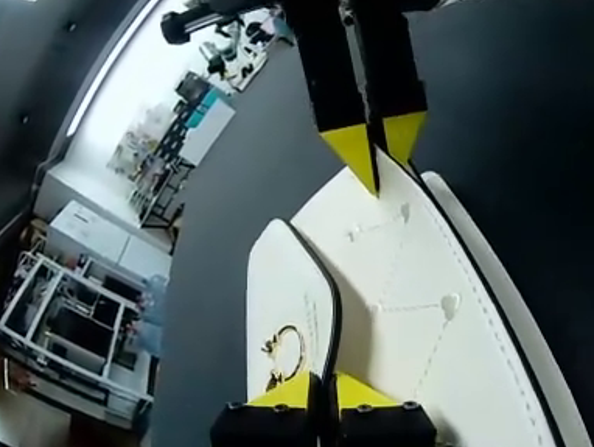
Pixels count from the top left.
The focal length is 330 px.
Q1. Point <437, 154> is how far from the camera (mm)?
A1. 210 millimetres.

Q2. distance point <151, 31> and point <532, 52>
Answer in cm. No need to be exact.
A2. 594 centimetres.

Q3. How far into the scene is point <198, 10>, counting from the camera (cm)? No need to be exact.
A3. 12 centimetres.

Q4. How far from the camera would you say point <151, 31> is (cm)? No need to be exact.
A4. 448 centimetres.

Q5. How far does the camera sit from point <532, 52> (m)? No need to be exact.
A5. 0.18 metres.

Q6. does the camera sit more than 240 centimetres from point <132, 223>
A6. Yep.

